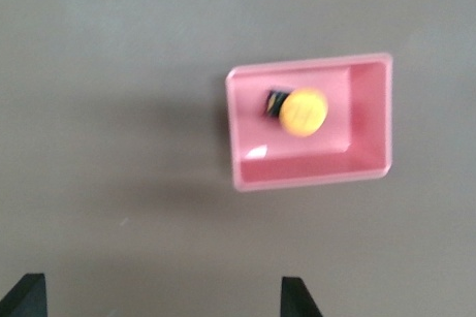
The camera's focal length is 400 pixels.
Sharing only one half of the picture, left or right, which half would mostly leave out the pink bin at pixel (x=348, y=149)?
left
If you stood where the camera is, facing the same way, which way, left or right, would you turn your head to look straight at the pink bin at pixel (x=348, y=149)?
right
